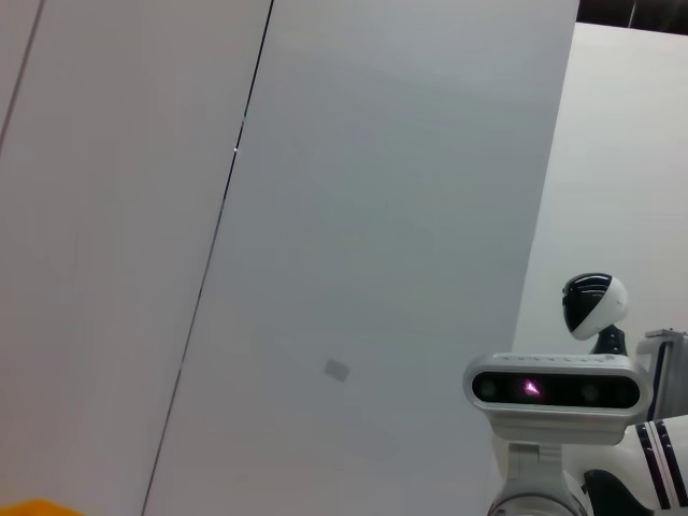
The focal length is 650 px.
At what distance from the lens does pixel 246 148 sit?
87.9cm

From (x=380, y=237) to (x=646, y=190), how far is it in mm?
2171

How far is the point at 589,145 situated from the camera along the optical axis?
270.0 cm

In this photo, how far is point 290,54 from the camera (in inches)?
35.14

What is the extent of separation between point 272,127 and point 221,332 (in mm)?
281

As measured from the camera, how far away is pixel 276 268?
84.9 cm

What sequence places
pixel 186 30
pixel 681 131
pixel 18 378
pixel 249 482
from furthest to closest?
pixel 681 131 → pixel 249 482 → pixel 186 30 → pixel 18 378

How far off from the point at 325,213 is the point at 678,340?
1.450 metres

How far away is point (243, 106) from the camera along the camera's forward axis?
0.886 m

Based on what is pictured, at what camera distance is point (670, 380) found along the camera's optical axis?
73.33 inches

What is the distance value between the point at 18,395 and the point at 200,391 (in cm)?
30.6

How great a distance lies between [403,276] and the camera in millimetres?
822

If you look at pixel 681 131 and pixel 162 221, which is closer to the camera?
pixel 162 221

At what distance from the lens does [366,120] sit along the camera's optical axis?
0.860m

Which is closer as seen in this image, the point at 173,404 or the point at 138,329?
the point at 138,329

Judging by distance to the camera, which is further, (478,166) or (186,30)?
(478,166)

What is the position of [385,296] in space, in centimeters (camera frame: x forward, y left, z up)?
(82.2, -6.1, -4.5)

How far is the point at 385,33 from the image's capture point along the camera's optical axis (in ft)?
2.874

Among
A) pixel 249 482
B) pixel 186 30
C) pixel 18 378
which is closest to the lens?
pixel 18 378

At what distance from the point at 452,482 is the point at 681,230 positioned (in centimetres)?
222.0

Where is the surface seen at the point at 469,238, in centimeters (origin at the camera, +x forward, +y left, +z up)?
(81.8, -16.5, 2.8)

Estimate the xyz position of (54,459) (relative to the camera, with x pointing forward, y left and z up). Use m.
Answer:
(0.622, 0.265, -0.187)

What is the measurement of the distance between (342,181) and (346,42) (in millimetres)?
192
